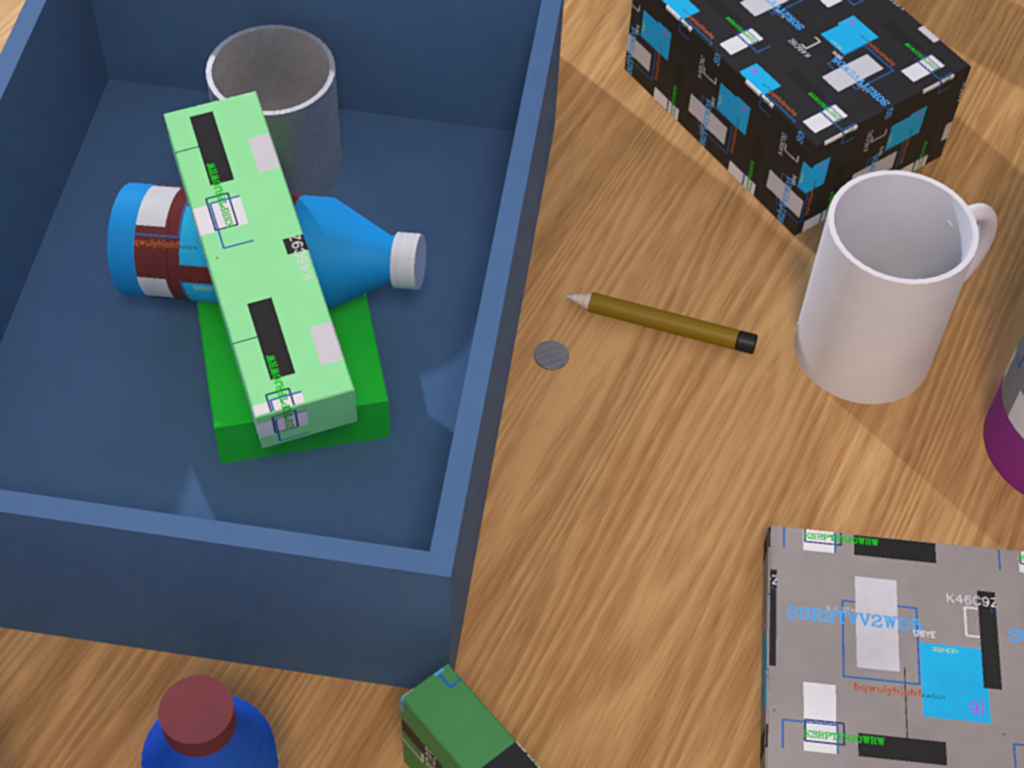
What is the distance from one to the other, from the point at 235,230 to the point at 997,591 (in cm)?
43.0

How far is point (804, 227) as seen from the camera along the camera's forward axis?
1.030m

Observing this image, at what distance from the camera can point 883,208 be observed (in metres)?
0.939

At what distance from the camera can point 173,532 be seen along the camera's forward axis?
757 mm

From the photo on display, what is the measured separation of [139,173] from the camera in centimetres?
104.0

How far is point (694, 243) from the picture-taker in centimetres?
102.5

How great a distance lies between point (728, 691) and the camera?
2.795 ft

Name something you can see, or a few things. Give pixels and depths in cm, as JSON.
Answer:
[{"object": "box", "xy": [799, 91], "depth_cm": 99.2}, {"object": "mug", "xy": [873, 312], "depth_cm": 89.5}]

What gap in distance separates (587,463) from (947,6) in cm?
45.8

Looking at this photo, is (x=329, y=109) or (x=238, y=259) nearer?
(x=238, y=259)

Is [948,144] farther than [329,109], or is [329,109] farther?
[948,144]

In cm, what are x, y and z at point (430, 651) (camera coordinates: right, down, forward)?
(-3.9, 12.8, 81.0)

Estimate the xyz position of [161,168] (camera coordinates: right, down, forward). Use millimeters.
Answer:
(-217, -133, 1043)

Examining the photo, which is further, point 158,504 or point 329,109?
point 329,109

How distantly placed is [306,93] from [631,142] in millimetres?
207

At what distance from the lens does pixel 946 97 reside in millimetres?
1020

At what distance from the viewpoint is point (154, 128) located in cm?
106.3

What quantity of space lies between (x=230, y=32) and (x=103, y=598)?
39.0 centimetres
